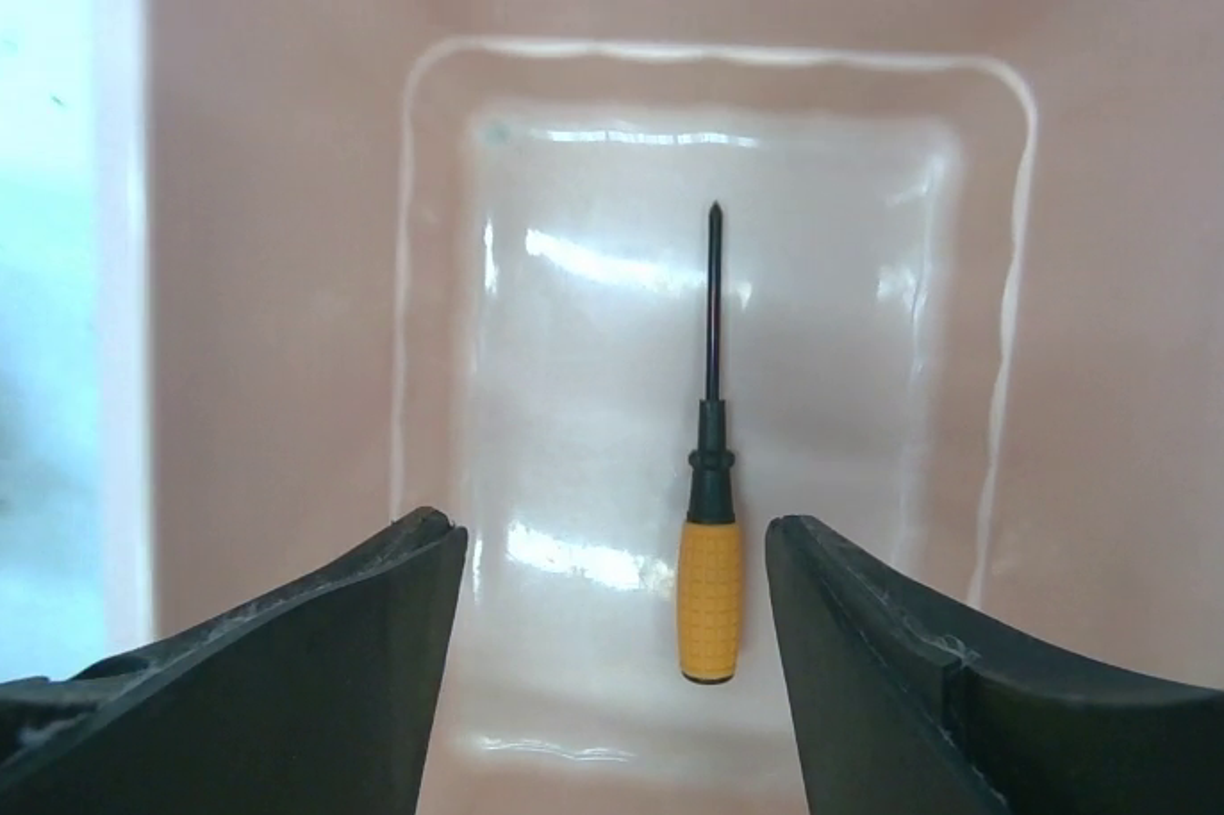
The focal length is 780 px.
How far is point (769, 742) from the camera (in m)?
0.28
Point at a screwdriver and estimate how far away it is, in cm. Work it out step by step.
Position in the image: (712, 535)
Edges: (709, 211), (709, 683)
Size in the image = 683 - 211 = 472 px
Actual size ~ 16.0 cm
Distance from the camera = focal length * actual size / size in the image = 780 * 16.0 / 472 = 26.4 cm
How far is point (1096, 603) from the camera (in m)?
0.18
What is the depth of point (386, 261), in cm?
22.4
